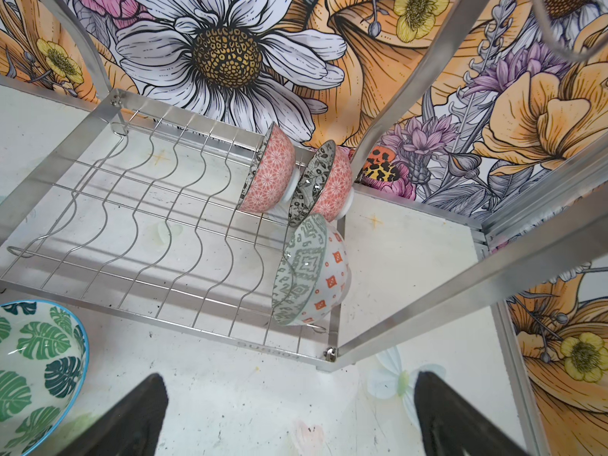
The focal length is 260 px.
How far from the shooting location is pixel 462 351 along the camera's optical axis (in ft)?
1.217

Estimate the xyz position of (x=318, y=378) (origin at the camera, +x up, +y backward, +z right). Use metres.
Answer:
(-0.170, -0.301, 0.017)

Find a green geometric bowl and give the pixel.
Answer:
(309, 272)

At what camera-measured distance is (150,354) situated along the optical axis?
267 millimetres

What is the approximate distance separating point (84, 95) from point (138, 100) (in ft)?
0.507

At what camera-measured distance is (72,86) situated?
0.443 meters

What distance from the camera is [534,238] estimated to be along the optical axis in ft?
0.332

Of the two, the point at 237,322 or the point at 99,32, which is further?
the point at 99,32

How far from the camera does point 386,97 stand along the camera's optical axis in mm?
397

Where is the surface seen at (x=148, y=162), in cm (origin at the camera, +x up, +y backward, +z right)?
(9.6, -39.9, -24.9)

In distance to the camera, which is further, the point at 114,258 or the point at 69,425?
the point at 114,258

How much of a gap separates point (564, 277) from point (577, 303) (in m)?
0.041

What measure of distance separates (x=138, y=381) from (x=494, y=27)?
548 mm

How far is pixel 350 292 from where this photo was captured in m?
0.374

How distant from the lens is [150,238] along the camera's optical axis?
1.102ft

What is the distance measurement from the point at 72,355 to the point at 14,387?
0.048 m

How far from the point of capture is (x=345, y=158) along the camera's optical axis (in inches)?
12.56

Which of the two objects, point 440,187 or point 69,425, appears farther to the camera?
point 440,187
